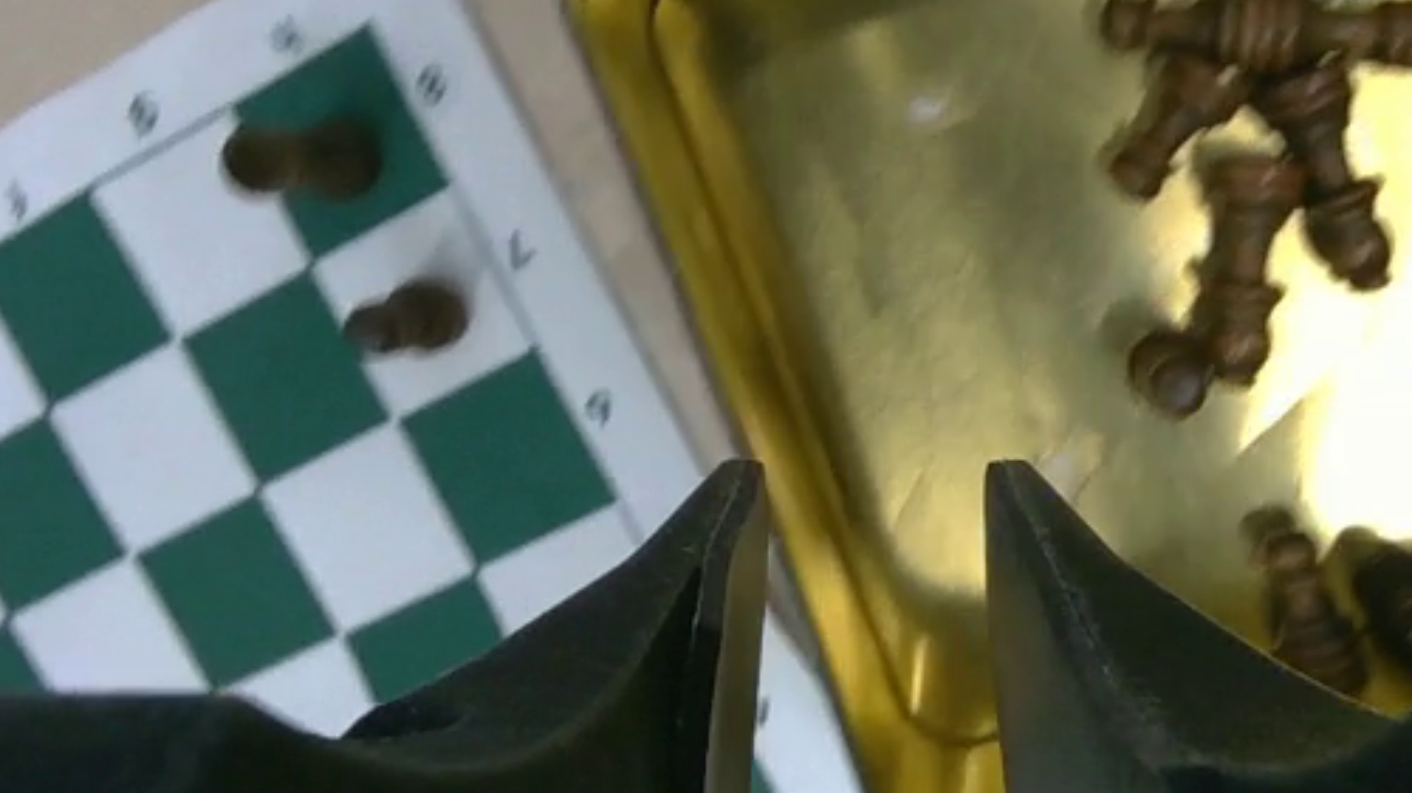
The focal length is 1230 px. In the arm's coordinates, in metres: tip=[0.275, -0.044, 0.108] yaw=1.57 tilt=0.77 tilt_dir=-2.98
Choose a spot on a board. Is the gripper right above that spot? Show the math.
Board: pixel (52, 469)
Going straight down, the gripper lands at: (952, 368)
Gap right in the image: about -0.203 m
Gap up in the image: about -0.027 m
Image right, in the arm's axes = (cos(yaw), sin(yaw)) = (cos(1.57), sin(1.57)) = (0.001, 1.000)
Image up, in the arm's axes = (-sin(yaw), cos(yaw)) = (-1.000, 0.001)
Move = gap right * image right + gap up * image up = -0.203 * (0.001, 1.000) + (-0.027) * (-1.000, 0.001) = (0.027, -0.203) m
New position = tip + move = (0.275, -0.044) + (0.027, -0.203) = (0.302, -0.247) m
Length of the move = sqrt(0.027^2 + (-0.203)^2) = 0.205 m
Lined up (within 0.02 m)? 0.205 >= 0.02, so no
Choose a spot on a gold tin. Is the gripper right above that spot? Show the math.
Gold tin: pixel (868, 88)
Going straight down, the gripper lands at: (952, 368)
Gap right in the image: about -0.017 m
Gap up in the image: about 0.055 m
Image right, in the arm's axes = (cos(yaw), sin(yaw)) = (cos(1.57), sin(1.57)) = (0.001, 1.000)
Image up, in the arm's axes = (-sin(yaw), cos(yaw)) = (-1.000, 0.001)
Move = gap right * image right + gap up * image up = -0.017 * (0.001, 1.000) + 0.055 * (-1.000, 0.001) = (-0.055, -0.017) m
New position = tip + move = (0.275, -0.044) + (-0.055, -0.017) = (0.220, -0.061) m
Length of the move = sqrt((-0.055)^2 + (-0.017)^2) = 0.058 m
Lined up (within 0.02 m)? 0.058 >= 0.02, so no
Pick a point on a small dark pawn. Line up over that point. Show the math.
Small dark pawn: pixel (419, 320)
Going straight down, the gripper lands at: (952, 368)
Gap right in the image: about -0.105 m
Gap up in the image: about 0.010 m
Image right, in the arm's axes = (cos(yaw), sin(yaw)) = (cos(1.57), sin(1.57)) = (0.001, 1.000)
Image up, in the arm's axes = (-sin(yaw), cos(yaw)) = (-1.000, 0.001)
Move = gap right * image right + gap up * image up = -0.105 * (0.001, 1.000) + 0.010 * (-1.000, 0.001) = (-0.010, -0.105) m
New position = tip + move = (0.275, -0.044) + (-0.010, -0.105) = (0.265, -0.149) m
Length of the move = sqrt((-0.010)^2 + (-0.105)^2) = 0.105 m
Lined up before the move (within 0.02 m)? 0.105 >= 0.02, so no
